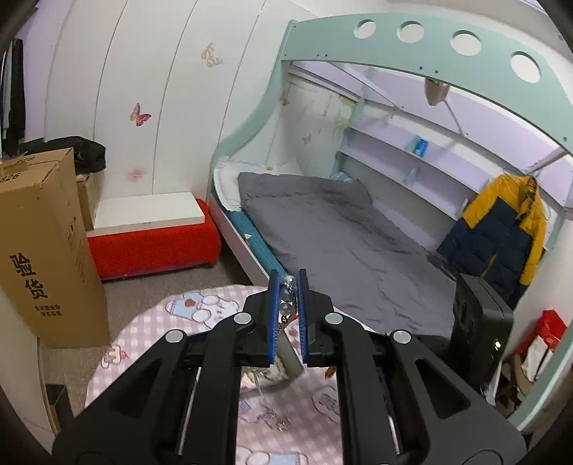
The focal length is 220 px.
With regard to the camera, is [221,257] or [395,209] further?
[395,209]

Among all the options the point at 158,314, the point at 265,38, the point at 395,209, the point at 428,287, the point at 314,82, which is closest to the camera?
the point at 158,314

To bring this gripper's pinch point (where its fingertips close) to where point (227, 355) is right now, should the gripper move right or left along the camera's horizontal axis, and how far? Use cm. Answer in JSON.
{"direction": "left", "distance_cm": 1.8}

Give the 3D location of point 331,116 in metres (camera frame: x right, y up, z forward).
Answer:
(0.354, 0.858, 1.661)

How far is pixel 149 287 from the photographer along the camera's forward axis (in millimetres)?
1041

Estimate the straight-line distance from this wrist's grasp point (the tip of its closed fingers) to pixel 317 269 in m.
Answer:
0.784

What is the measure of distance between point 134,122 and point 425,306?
1.715 m

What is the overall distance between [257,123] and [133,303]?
4.318ft

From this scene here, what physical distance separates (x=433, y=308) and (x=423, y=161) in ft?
3.464

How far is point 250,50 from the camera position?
1.022m

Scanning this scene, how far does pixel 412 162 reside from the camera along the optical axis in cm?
143.2

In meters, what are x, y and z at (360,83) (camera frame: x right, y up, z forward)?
(0.623, 1.183, 1.570)

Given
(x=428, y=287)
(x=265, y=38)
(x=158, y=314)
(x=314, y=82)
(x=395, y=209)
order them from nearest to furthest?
(x=158, y=314)
(x=428, y=287)
(x=265, y=38)
(x=314, y=82)
(x=395, y=209)

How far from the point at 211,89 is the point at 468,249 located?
5.775ft

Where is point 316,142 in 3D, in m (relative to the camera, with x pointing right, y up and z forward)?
(0.226, 0.638, 1.727)

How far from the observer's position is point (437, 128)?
126.6 cm

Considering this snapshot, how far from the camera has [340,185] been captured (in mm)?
1608

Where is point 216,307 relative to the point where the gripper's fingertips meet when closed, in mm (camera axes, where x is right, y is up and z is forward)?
(-129, -121, 235)

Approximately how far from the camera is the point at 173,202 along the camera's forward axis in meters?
1.181

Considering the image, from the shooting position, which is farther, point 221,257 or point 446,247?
point 221,257

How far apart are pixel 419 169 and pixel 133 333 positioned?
69.12 inches

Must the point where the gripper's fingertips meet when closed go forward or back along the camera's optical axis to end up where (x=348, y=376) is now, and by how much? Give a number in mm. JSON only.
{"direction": "back", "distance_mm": 84}

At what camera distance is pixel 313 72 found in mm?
1290

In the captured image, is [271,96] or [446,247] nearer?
[446,247]

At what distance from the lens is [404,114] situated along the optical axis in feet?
4.744

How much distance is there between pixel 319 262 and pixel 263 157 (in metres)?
0.924

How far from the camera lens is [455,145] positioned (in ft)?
3.858
